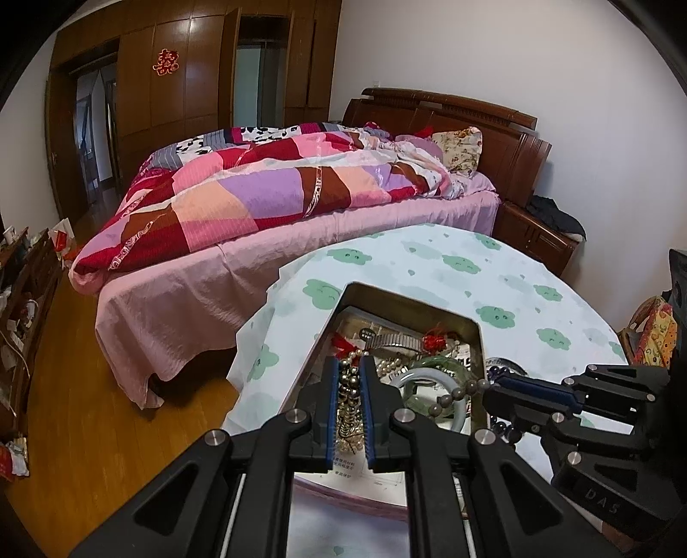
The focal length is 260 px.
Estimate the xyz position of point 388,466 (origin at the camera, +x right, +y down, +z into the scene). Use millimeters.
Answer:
(12, 49, 64)

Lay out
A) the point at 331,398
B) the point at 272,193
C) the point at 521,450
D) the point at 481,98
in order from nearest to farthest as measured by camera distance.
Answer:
the point at 331,398, the point at 521,450, the point at 272,193, the point at 481,98

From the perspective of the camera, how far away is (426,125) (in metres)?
1.609

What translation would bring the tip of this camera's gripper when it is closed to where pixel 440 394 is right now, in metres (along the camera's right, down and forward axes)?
(0.088, 0.057, 0.093)

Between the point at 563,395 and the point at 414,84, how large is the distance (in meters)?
2.548

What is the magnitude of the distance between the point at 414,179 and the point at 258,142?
1.099 meters

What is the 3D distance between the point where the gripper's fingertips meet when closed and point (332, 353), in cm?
11.1

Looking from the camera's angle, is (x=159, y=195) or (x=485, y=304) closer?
(x=485, y=304)

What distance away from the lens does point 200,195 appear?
626mm

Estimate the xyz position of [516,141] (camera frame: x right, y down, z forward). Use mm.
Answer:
(1025, -933, 1145)

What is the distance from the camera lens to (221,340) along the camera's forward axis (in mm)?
718

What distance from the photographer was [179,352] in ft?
2.128

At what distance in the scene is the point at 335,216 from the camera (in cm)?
82.7

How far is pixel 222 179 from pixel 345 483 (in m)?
0.804

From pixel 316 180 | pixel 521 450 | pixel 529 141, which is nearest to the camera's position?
pixel 521 450

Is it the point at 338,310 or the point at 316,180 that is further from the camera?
the point at 316,180

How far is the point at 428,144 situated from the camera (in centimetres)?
133.9

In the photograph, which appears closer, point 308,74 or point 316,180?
point 316,180

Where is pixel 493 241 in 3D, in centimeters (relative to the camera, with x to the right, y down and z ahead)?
(30.0, -11.1, 47.2)

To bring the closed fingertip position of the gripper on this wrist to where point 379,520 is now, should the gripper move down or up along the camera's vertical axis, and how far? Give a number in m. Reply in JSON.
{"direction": "down", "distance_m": 0.120}

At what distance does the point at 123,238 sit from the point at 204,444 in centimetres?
74.1

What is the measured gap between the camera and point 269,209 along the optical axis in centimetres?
70.0

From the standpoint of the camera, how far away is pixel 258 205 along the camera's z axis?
68.2 cm

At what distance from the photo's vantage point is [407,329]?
28.3 centimetres

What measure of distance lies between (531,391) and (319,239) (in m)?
0.720

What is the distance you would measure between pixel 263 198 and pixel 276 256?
0.176 meters

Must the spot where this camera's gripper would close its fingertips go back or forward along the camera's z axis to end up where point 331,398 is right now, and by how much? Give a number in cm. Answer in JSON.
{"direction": "back", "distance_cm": 4.4}
